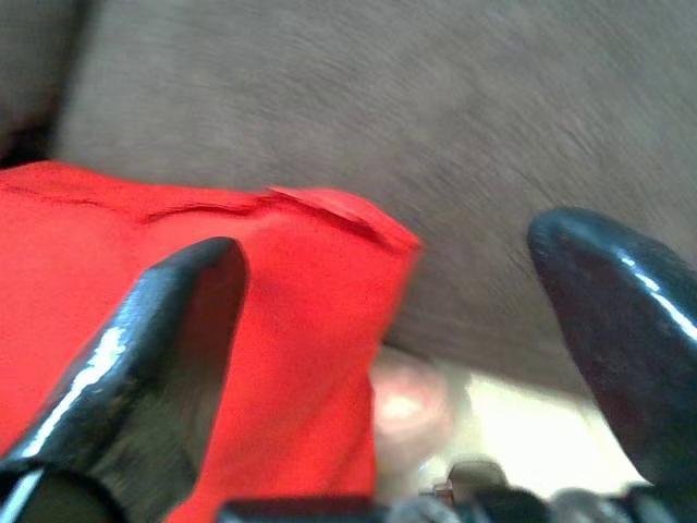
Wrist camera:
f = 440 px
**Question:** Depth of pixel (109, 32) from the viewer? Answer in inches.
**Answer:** Approximately 9.2 in.

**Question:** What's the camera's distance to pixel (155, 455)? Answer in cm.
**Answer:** It's about 6.3 cm away.

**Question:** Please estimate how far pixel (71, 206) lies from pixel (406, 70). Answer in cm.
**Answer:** Estimated: 15.2 cm.

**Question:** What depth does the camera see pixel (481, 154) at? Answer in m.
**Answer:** 0.159 m or so.

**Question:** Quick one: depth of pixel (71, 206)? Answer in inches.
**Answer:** Maybe 7.4 in.

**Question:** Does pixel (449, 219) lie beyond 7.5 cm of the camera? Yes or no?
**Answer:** Yes

